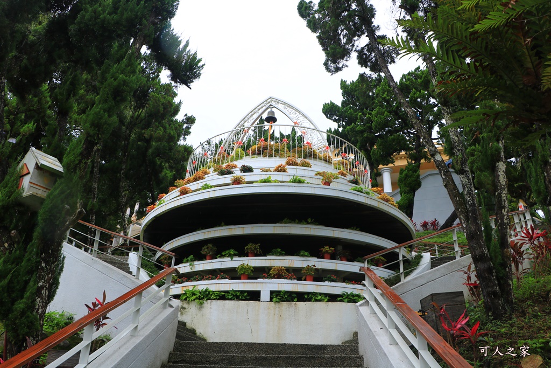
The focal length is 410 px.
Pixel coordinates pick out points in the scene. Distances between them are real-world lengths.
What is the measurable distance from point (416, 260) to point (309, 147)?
4563mm

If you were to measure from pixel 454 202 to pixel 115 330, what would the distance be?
277 inches

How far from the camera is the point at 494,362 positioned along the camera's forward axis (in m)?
5.59

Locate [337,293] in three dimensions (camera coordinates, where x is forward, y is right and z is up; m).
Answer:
(8.98, 1.36, -2.38)

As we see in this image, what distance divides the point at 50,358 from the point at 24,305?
57.2 inches

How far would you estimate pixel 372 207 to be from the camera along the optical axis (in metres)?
10.3

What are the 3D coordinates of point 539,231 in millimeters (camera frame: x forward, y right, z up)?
(11680, 7503, -1343)

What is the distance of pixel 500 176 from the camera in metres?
8.41

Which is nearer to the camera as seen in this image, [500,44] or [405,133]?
[500,44]

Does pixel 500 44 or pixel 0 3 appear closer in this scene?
pixel 500 44

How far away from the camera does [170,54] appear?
11.2 m

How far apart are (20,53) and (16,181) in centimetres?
224

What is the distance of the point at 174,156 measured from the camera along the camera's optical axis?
58.0 feet

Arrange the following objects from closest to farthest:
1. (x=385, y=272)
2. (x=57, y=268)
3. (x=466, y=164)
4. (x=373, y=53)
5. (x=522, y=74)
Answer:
(x=522, y=74) < (x=57, y=268) < (x=466, y=164) < (x=385, y=272) < (x=373, y=53)

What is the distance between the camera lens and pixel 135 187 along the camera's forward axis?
57.1ft

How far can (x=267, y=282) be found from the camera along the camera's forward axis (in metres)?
8.82

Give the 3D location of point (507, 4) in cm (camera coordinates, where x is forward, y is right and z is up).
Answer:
(207, 116, 90)

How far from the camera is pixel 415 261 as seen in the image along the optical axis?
11.6m

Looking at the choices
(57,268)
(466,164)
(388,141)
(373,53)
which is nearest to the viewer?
(57,268)

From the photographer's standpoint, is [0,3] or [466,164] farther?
[466,164]

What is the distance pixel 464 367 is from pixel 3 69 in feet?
19.8

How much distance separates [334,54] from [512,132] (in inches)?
415

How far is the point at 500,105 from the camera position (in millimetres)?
2705
